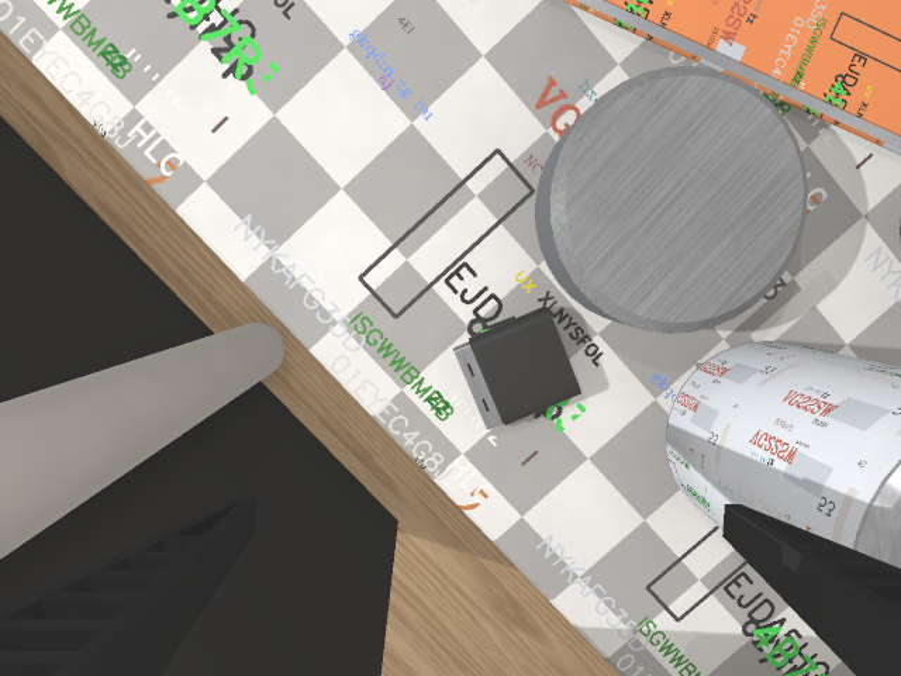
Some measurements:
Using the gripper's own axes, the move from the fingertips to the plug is 17 mm right, 18 mm up and 94 mm forward.
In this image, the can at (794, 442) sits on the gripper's right.
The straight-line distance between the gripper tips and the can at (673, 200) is 120 mm.
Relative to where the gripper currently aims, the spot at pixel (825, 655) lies 150 mm right and 107 mm down.
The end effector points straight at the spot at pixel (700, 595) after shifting 95 mm right and 79 mm down.
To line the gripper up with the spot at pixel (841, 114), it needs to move 135 mm right.
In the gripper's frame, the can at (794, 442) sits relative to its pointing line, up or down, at 7 mm up.
